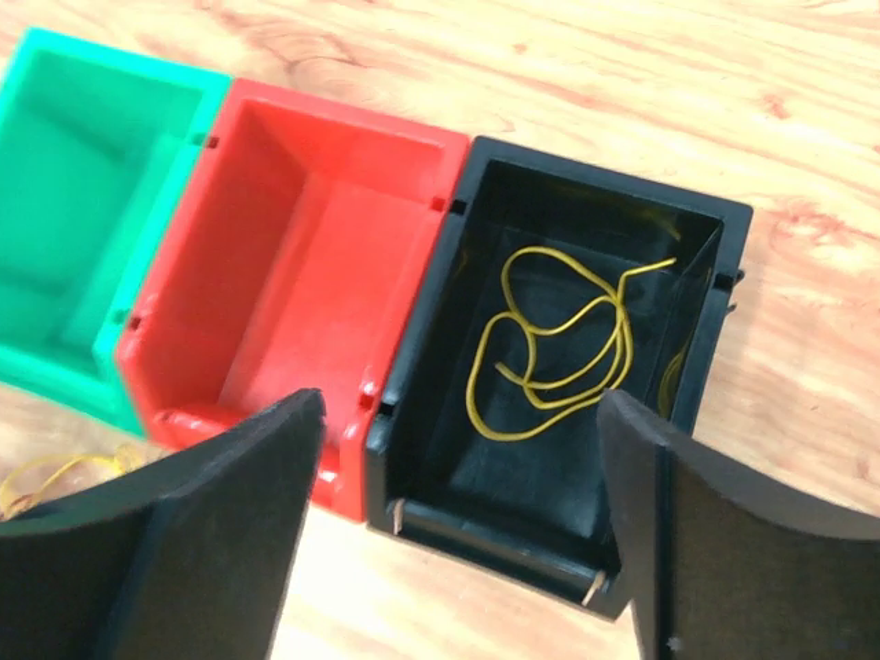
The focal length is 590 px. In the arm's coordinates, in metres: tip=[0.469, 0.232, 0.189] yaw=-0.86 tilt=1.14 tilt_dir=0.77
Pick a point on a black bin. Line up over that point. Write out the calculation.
Black bin: pixel (498, 502)
Where the gripper would land: (507, 443)
Error right in the image ~ -0.006 m
Error up in the image ~ -0.027 m
Image right, in the arm's axes = (cos(yaw), sin(yaw)) = (cos(-0.86), sin(-0.86)) = (0.652, -0.758)
Image up, in the arm's axes = (-sin(yaw), cos(yaw)) = (0.758, 0.652)
Move = error right * image right + error up * image up = -0.006 * (0.652, -0.758) + (-0.027) * (0.758, 0.652) = (-0.024, -0.013) m
New position = tip + move = (0.469, 0.232) + (-0.024, -0.013) = (0.445, 0.219) m
Length of the move = sqrt((-0.024)**2 + (-0.013)**2) = 0.027 m
Lined up already (within 0.02 m)? 0.027 >= 0.02, so no
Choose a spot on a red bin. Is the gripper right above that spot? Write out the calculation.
Red bin: pixel (279, 289)
Where the gripper would land: (507, 443)
Error right in the image ~ -0.130 m
Error up in the image ~ 0.087 m
Image right, in the arm's axes = (cos(yaw), sin(yaw)) = (cos(-0.86), sin(-0.86)) = (0.652, -0.758)
Image up, in the arm's axes = (-sin(yaw), cos(yaw)) = (0.758, 0.652)
Move = error right * image right + error up * image up = -0.130 * (0.652, -0.758) + 0.087 * (0.758, 0.652) = (-0.019, 0.155) m
New position = tip + move = (0.469, 0.232) + (-0.019, 0.155) = (0.450, 0.387) m
Length of the move = sqrt((-0.019)**2 + 0.155**2) = 0.156 m
Lined up (within 0.02 m)? 0.156 >= 0.02, so no
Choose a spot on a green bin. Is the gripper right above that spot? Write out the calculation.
Green bin: pixel (36, 248)
Where the gripper would land: (507, 443)
Error right in the image ~ -0.259 m
Error up in the image ~ 0.105 m
Image right, in the arm's axes = (cos(yaw), sin(yaw)) = (cos(-0.86), sin(-0.86)) = (0.652, -0.758)
Image up, in the arm's axes = (-sin(yaw), cos(yaw)) = (0.758, 0.652)
Move = error right * image right + error up * image up = -0.259 * (0.652, -0.758) + 0.105 * (0.758, 0.652) = (-0.089, 0.265) m
New position = tip + move = (0.469, 0.232) + (-0.089, 0.265) = (0.380, 0.497) m
Length of the move = sqrt((-0.089)**2 + 0.265**2) = 0.280 m
Lined up (within 0.02 m)? 0.280 >= 0.02, so no
